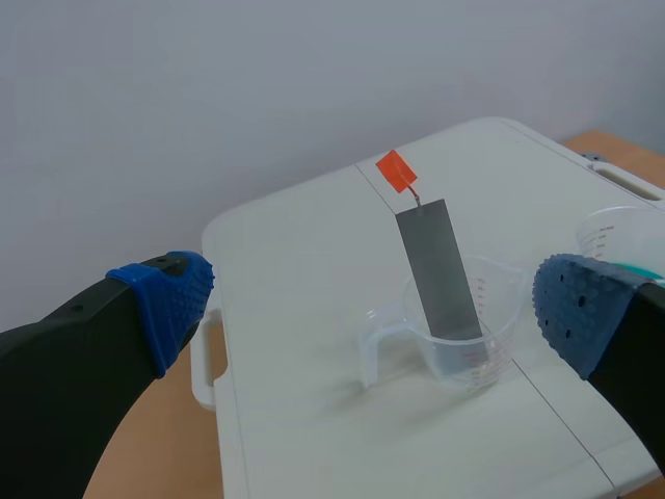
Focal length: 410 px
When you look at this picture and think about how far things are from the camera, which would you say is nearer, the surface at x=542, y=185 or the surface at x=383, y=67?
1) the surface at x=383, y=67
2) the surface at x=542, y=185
2
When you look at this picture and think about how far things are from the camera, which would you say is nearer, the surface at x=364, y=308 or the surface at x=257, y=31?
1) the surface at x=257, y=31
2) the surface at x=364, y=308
2
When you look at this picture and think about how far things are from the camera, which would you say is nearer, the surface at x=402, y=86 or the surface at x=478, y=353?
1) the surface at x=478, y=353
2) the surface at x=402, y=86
1
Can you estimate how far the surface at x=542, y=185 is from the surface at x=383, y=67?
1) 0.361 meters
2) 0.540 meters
1
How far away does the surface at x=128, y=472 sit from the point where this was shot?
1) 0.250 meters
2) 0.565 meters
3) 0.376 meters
2
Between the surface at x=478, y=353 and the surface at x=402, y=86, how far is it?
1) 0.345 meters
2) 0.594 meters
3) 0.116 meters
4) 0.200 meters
2
